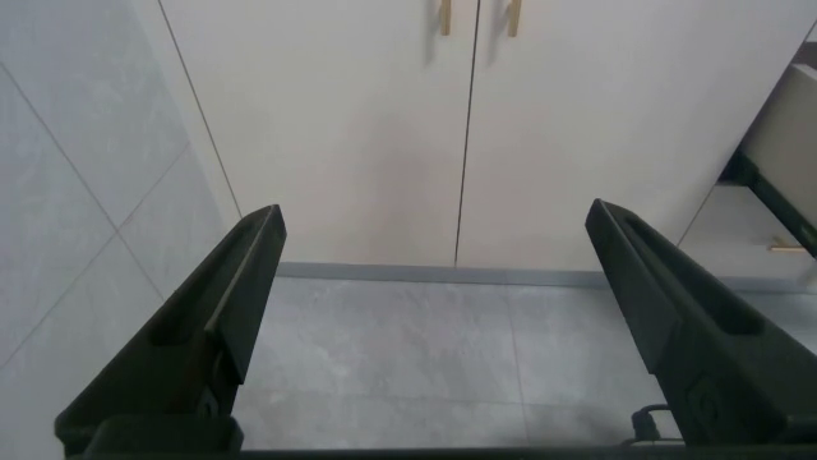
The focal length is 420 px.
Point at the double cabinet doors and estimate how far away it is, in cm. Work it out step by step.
Location: (458, 128)
Edge pixels: (211, 134), (741, 134)
Size in pixels = 741 - 211 = 530 px
Actual size ≈ 80.3 cm
Distance = focal length * actual size / size in pixels = 420 * 80.3 / 530 = 63.6 cm
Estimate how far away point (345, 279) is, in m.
0.986
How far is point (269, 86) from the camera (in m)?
0.598
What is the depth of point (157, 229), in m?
0.602
